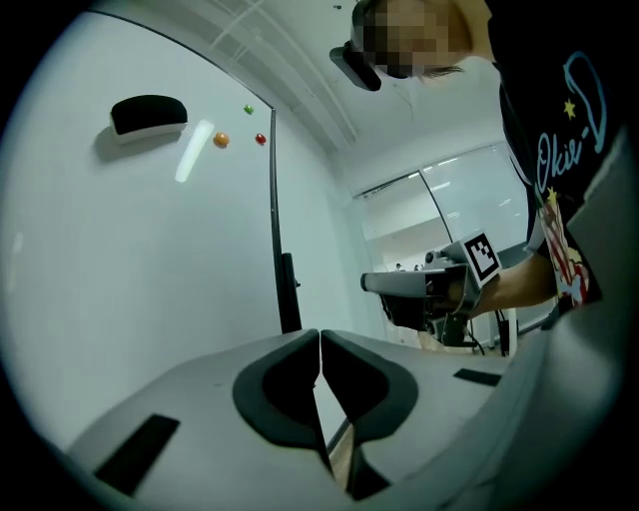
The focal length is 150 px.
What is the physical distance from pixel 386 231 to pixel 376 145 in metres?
1.36

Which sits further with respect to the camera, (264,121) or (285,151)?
(285,151)

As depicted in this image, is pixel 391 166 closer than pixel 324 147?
Yes

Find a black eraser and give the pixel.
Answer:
(148, 115)

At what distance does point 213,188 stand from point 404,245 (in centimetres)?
229.1

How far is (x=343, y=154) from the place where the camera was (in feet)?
7.20

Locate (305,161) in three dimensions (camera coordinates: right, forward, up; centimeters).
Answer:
(-14.5, 137.7, 96.0)

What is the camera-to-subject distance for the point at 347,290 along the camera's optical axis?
1332mm

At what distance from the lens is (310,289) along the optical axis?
0.87 m

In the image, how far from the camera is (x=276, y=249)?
0.857 feet

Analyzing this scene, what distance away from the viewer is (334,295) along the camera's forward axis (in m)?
1.10

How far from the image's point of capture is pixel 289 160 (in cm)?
110.8

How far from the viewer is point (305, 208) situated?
1098 millimetres

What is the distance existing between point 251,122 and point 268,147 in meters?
0.08

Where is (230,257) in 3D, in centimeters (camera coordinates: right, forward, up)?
(-12.0, 18.5, -0.3)

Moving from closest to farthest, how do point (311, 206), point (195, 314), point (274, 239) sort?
point (195, 314) → point (274, 239) → point (311, 206)

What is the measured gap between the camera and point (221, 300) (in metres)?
0.16

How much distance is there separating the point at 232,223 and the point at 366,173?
89.88 inches
